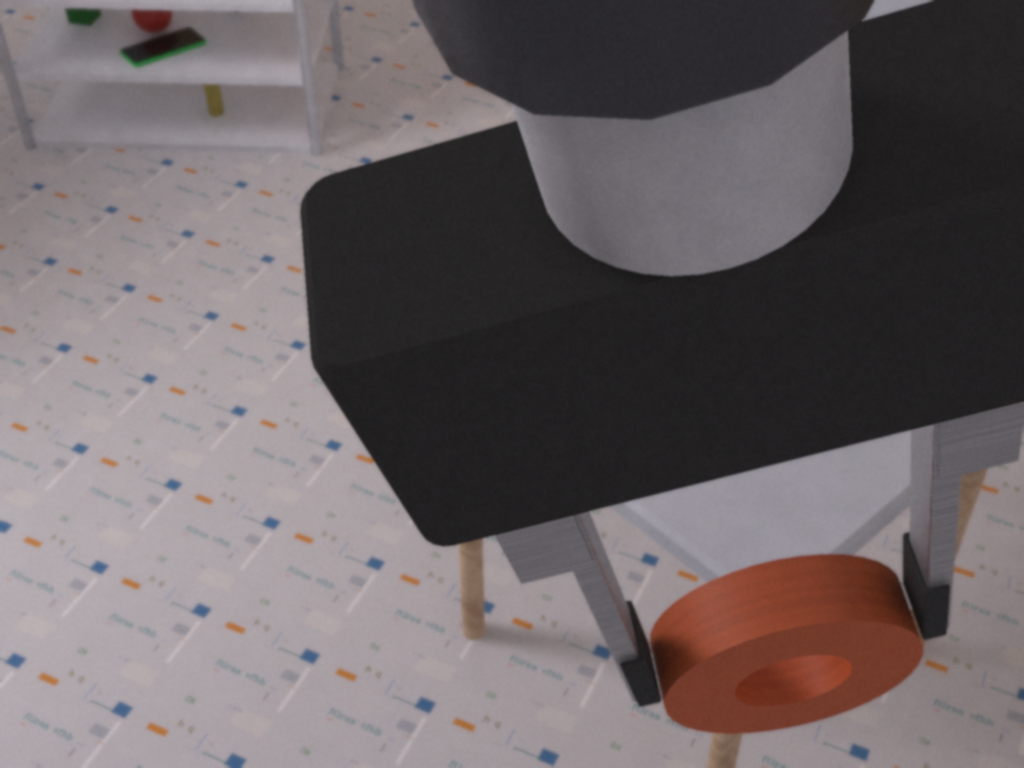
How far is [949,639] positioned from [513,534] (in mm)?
1492

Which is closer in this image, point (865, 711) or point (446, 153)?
point (446, 153)

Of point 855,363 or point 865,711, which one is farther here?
point 865,711

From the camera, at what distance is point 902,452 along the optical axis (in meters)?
1.23

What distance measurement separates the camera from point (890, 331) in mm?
209

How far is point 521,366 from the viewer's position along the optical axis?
203 mm

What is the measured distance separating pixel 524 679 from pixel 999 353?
4.659 feet

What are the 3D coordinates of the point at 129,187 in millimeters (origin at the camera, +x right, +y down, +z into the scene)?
(-673, -346, 2333)

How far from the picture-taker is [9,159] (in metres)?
2.40

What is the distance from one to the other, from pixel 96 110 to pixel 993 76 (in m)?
2.49

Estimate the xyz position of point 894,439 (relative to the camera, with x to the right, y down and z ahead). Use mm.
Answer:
(358, 52, 1242)

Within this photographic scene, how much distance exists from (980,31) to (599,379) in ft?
0.26

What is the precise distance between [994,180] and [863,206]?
18mm

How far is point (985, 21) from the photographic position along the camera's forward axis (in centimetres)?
20.6

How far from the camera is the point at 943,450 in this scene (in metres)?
0.27

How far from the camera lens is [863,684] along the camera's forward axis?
36.6cm

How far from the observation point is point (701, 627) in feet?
1.11

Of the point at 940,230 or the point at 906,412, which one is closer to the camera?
the point at 940,230

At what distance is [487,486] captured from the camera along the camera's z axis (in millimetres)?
229

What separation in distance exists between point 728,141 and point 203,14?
2473 mm

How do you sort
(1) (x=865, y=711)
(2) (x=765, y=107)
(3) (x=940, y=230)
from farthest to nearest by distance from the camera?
(1) (x=865, y=711) → (3) (x=940, y=230) → (2) (x=765, y=107)

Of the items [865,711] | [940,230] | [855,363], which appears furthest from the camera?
[865,711]

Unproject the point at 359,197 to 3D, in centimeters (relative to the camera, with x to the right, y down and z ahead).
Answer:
(-2.5, -3.1, 21.8)
